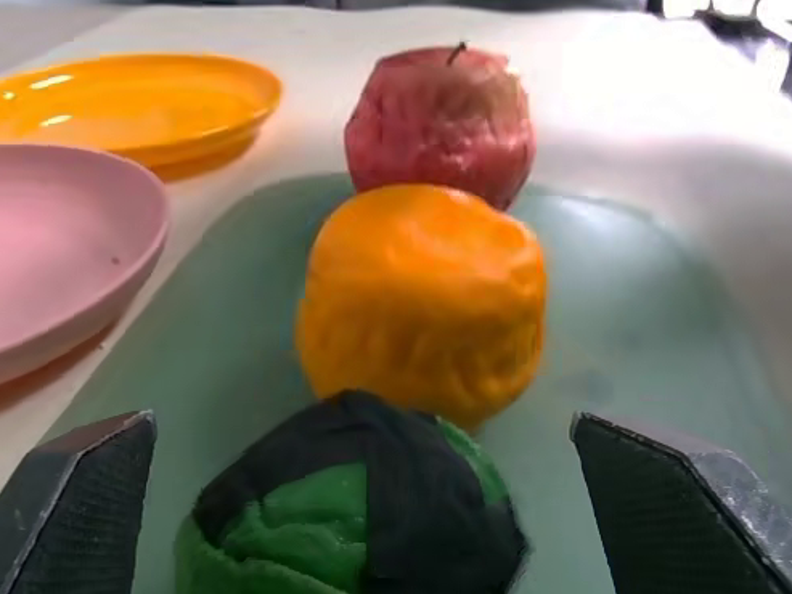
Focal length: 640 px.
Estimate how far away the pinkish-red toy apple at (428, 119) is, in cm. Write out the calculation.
Actual span ≈ 6.8 cm
Opposite edges: (355, 110), (532, 133)
Apparent span = √((532 - 355)² + (133 - 110)²) = 178 px
Depth = focal length · actual span / apparent span = 640 · 6.8 / 178 = 24.4 cm
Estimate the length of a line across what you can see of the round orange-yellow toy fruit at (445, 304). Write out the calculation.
Actual span ≈ 6.0 cm
Opposite edges: (307, 276), (543, 325)
Apparent span = √((543 - 307)² + (325 - 276)²) = 241 px
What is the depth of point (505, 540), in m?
0.100
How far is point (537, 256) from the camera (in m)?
0.156
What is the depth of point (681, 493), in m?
0.072
